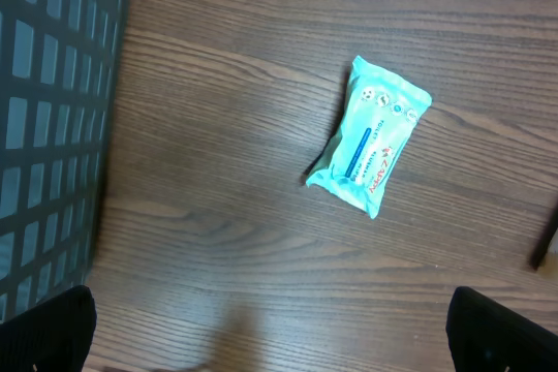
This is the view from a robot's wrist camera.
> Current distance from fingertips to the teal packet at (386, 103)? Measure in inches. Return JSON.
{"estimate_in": 10.2}
